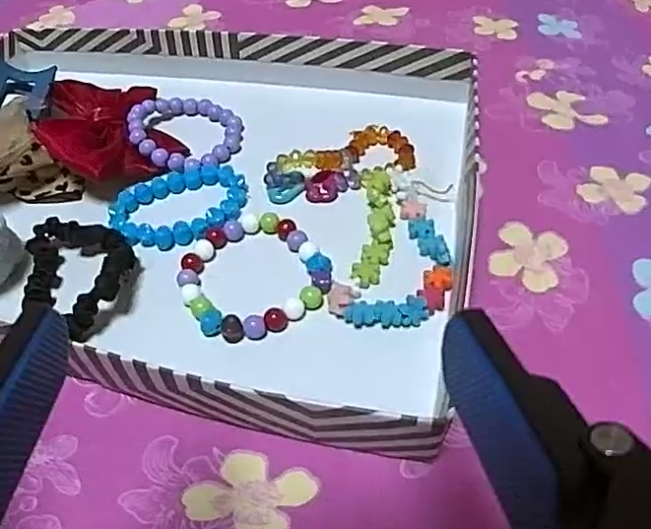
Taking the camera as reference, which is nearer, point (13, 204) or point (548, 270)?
point (548, 270)

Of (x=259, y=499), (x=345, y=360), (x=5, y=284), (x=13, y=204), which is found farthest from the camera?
(x=13, y=204)

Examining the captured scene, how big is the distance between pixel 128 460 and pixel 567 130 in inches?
11.35

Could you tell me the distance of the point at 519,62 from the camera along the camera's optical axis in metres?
0.38

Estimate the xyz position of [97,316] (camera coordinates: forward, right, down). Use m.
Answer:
(0.256, -0.100, 0.026)

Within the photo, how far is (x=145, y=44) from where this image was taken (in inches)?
14.31

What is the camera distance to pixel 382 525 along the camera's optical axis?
19.7 centimetres

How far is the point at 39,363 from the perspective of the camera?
94 millimetres

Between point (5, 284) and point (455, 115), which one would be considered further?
point (455, 115)

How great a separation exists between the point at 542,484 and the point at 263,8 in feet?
1.47

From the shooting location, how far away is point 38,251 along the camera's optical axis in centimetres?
26.5

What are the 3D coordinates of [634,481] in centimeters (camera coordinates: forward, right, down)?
(6.7, 4.0, 2.9)

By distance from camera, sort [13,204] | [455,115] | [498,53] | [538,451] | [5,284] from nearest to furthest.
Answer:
[538,451] < [5,284] < [13,204] < [455,115] < [498,53]

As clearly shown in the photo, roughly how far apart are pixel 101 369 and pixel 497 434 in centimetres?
16.7

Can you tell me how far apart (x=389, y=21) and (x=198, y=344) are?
0.30 m

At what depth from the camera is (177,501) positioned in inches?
8.04

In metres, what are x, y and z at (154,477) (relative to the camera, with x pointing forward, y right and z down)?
(0.210, -0.061, 0.082)

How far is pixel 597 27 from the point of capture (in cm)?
41.0

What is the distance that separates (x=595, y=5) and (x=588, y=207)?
0.25 m

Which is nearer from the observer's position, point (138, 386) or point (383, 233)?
point (138, 386)

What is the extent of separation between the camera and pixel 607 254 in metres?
0.27

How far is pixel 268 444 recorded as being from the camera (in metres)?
0.22

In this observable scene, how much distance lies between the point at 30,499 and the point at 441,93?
30.0 cm
